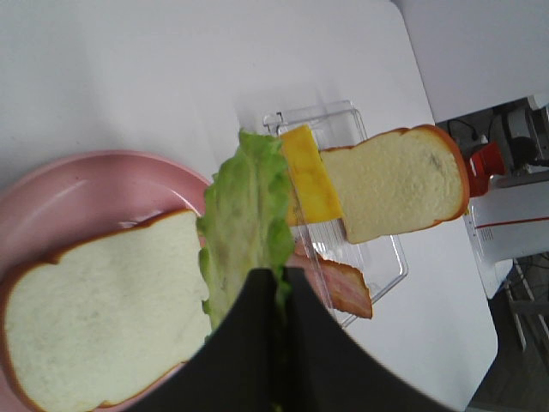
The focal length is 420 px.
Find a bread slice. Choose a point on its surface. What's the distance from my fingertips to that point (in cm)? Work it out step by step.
Where the fingertips would meet: pixel (272, 298), depth ≈ 12.1 cm
Bread slice: pixel (98, 322), depth ≈ 24.8 cm
Ahead = object depth - fingertip depth = 24.8 - 12.1 = 12.7 cm
Right of the fingertips ≈ -10.1 cm
Down from the fingertips ≈ 4.7 cm
Total distance = sqrt(ahead^2 + right^2 + down^2) = sqrt(12.7^2 + (-10.1)^2 + 4.7^2) = 16.9 cm
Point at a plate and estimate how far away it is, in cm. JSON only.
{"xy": [82, 196], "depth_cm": 27.7}
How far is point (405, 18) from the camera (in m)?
0.666
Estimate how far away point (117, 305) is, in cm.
25.8
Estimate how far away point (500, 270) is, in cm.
199.1
